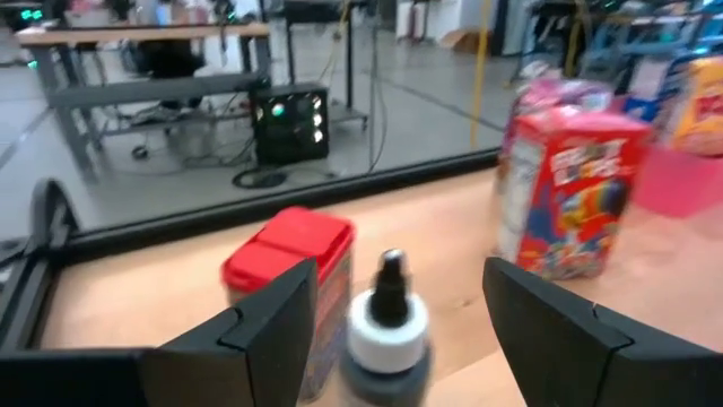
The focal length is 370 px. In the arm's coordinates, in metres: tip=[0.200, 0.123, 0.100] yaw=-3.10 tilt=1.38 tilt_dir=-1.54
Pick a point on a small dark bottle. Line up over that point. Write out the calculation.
Small dark bottle: at (388, 328)
Spot straight below the gripper: (387, 337)
Offset right in the picture ≈ 0.000 m
Offset up in the picture ≈ 0.003 m
Picture right, in the arm's axes = (cos(yaw), sin(yaw)) = (cos(-3.10), sin(-3.10)) = (-0.999, -0.042)
Picture up, in the arm's axes = (-sin(yaw), cos(yaw)) = (0.042, -0.999)
Move = offset right × picture right + offset up × picture up = 0.000 × (-0.999, -0.042) + 0.003 × (0.042, -0.999) = (0.000, -0.003) m
Target = tip + move = (0.200, 0.123) + (0.000, -0.003) = (0.200, 0.120) m
Distance to move = √(0.000² + (-0.003)²) = 0.003 m
Already lined up (within 0.02 m)? 0.003 < 0.02, so yes
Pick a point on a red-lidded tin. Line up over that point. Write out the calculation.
Red-lidded tin: at (296, 239)
Spot straight below the gripper: (387, 337)
Offset right in the picture ≈ -0.041 m
Offset up in the picture ≈ 0.066 m
Picture right, in the arm's axes = (cos(yaw), sin(yaw)) = (cos(-3.10), sin(-3.10)) = (-0.999, -0.042)
Picture up, in the arm's axes = (-sin(yaw), cos(yaw)) = (0.042, -0.999)
Move = offset right × picture right + offset up × picture up = -0.041 × (-0.999, -0.042) + 0.066 × (0.042, -0.999) = (0.044, -0.064) m
Target = tip + move = (0.200, 0.123) + (0.044, -0.064) = (0.244, 0.059) m
Distance to move = √(0.044² + (-0.064)²) = 0.078 m
Already lined up (within 0.02 m)? 0.078 ≥ 0.02, so no
